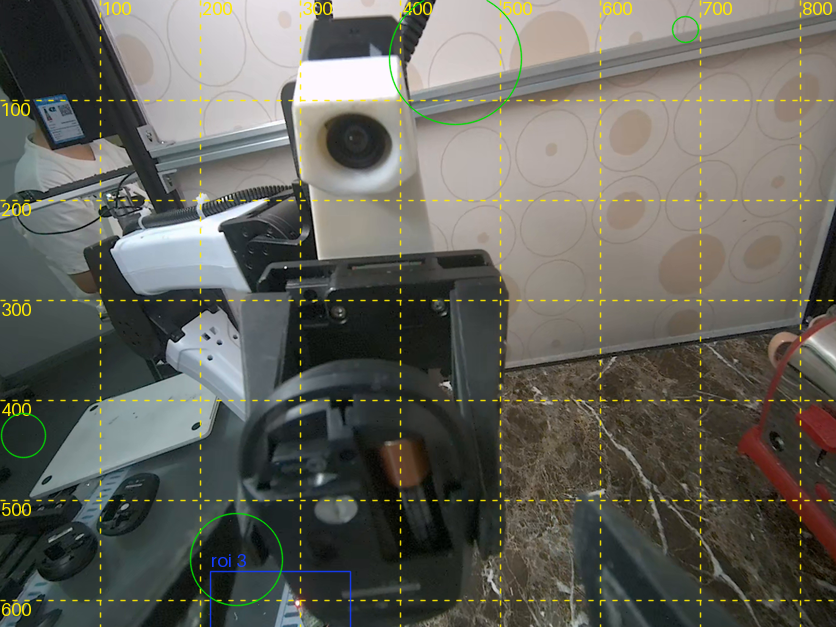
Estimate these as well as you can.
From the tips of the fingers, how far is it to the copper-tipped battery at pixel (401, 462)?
1.2 cm
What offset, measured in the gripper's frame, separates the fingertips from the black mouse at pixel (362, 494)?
1.1 cm left; 0.3 cm up; 0.4 cm forward
